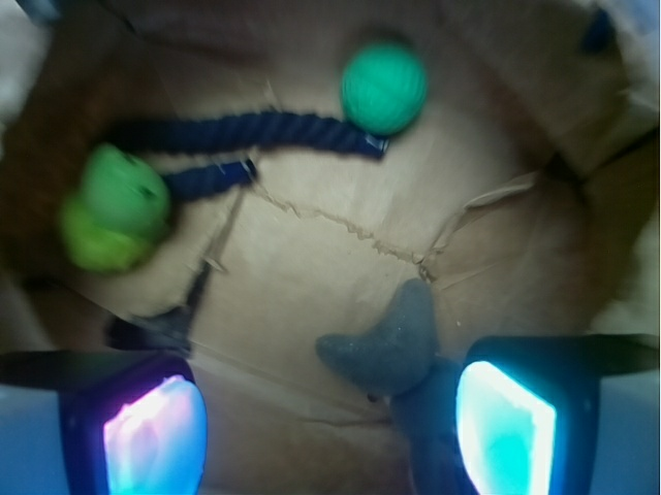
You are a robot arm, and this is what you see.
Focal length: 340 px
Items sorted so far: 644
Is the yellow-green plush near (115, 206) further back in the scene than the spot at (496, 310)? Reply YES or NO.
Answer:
NO
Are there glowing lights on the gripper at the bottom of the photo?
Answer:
Yes, there are.
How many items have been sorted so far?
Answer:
644 items
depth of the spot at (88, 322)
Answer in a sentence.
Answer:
From the lens, the spot at (88, 322) is about 18.7 centimetres away.
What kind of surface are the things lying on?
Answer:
They are lying on a creased brown surface that looks like cardboard or paper.
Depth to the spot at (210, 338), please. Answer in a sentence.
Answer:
The camera sees the spot at (210, 338) at a depth of 18.6 centimetres.
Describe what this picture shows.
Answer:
A gripper with two brightly lit fingers is over a creased brown surface holding a green ball, a dark blue rope, a green and yellow-green object, and a few grey or dark items.
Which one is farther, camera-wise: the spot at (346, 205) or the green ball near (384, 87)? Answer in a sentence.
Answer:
Of the pair the spot at (346, 205) and the green ball near (384, 87), the one farther out is the spot at (346, 205).
